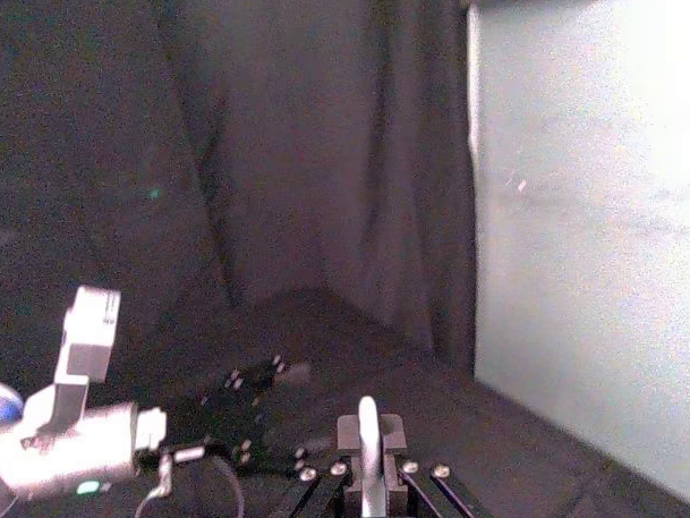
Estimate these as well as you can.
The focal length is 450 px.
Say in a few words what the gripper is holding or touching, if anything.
A pale, slender object with a rounded tip
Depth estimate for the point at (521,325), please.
Approximately 0.87 meters
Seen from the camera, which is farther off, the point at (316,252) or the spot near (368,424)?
The point at (316,252)
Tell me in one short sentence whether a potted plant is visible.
No, there is no potted plant in view.
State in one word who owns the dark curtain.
Unknown
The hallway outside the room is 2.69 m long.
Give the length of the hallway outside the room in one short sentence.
The hallway is 2.69 m long.
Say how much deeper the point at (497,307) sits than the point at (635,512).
Approximately 0.52 meters
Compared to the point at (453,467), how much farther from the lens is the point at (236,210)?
Approximately 0.34 meters
